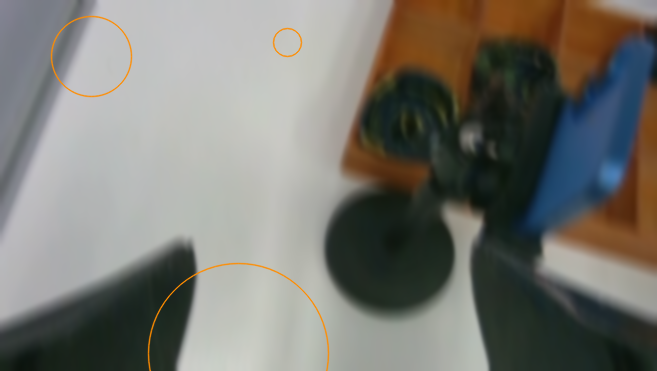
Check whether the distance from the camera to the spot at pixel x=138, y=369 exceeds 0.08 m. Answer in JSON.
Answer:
{"result": true}
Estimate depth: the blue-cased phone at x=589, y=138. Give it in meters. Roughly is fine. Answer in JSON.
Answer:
{"result_m": 0.17}
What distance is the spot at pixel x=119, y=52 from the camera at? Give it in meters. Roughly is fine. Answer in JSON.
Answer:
{"result_m": 0.47}
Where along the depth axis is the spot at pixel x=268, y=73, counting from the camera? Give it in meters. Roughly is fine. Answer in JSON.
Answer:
{"result_m": 0.48}
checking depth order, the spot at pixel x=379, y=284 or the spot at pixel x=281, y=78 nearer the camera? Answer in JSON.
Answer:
{"result": "spot at pixel x=379, y=284"}
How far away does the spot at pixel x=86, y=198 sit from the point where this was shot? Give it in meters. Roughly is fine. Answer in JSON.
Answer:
{"result_m": 0.40}
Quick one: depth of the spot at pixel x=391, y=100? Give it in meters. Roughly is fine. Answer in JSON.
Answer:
{"result_m": 0.42}
